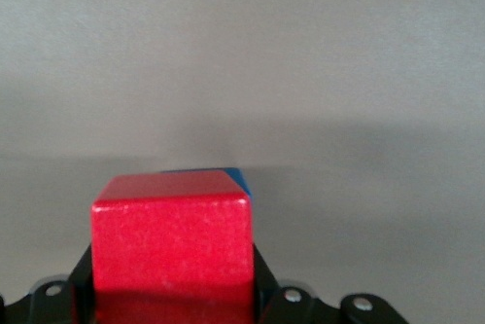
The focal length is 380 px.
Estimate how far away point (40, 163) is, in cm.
22.8
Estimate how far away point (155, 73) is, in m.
0.221
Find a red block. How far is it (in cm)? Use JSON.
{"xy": [172, 244], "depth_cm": 11.9}
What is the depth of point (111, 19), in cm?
21.7
